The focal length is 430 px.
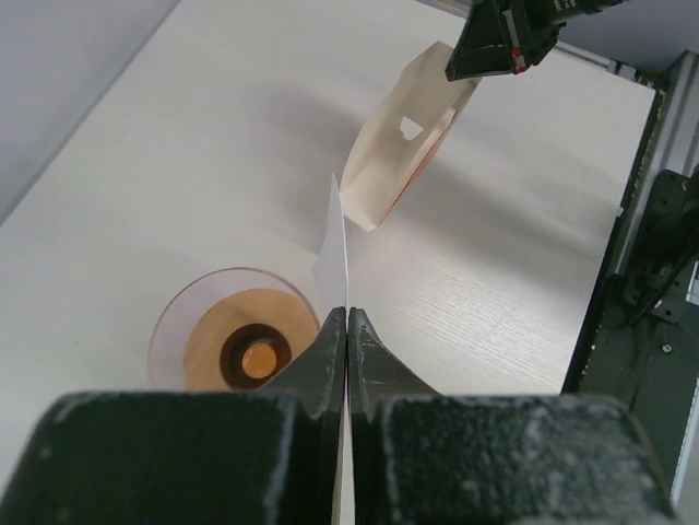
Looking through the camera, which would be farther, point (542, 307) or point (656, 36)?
point (656, 36)

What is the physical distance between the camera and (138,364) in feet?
1.588

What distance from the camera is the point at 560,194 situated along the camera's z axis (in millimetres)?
552

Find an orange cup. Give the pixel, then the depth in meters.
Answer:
(259, 359), 0.358 meters

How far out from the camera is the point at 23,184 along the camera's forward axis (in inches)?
22.09

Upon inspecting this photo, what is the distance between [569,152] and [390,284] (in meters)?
0.308

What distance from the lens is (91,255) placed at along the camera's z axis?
1.718 ft

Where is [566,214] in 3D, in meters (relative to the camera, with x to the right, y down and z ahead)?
(0.273, -0.065, 0.543)

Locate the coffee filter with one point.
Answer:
(333, 246)

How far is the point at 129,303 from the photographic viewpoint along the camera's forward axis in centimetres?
50.6

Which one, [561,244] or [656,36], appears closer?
[561,244]

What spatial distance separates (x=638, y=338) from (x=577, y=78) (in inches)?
14.66

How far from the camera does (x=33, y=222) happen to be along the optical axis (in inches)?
21.13

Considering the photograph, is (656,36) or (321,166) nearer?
(321,166)

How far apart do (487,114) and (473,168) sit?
3.54 inches

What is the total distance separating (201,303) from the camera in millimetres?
336

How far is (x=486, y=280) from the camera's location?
0.516 meters

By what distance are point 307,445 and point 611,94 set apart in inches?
28.20

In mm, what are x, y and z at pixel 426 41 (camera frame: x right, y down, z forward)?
(108, -331, 625)
